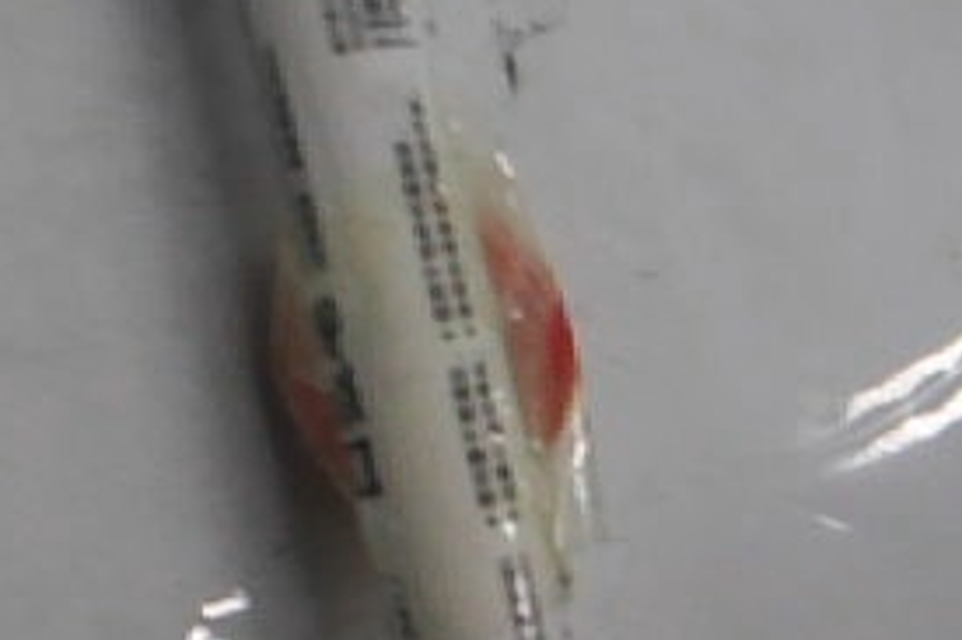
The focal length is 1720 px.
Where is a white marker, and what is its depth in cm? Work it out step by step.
Position in the image: (407, 306)
Edges: (332, 375), (502, 333)
Size in pixels = √((502 - 332)² + (375 - 333)²) = 175 px
True size ≈ 1.6 cm
Depth = focal length · true size / size in pixels = 1720 · 1.6 / 175 = 15.7 cm
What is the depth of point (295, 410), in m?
0.162
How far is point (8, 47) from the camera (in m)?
0.163
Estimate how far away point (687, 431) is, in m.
0.191
